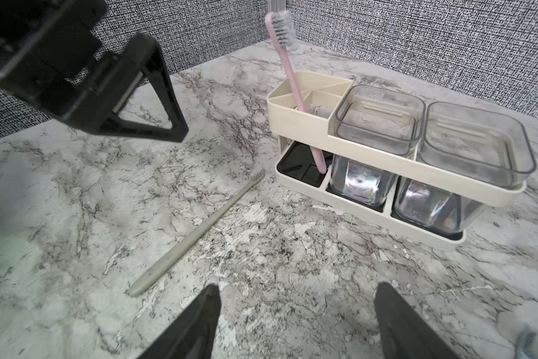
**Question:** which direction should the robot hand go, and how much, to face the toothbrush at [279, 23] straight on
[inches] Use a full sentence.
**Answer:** The gripper is lined up with the toothbrush at [279, 23] once it moves 0.6 inches left and 4.3 inches up.

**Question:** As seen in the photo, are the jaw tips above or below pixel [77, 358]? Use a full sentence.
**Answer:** The jaw tips appear above pixel [77, 358] in the photo.

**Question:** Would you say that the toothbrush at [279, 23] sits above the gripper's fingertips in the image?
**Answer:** Yes.

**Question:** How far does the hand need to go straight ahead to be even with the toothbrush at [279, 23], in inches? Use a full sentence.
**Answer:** Looking down the gripper's axis, the fingertips are behind the toothbrush at [279, 23] by 4.7 inches.

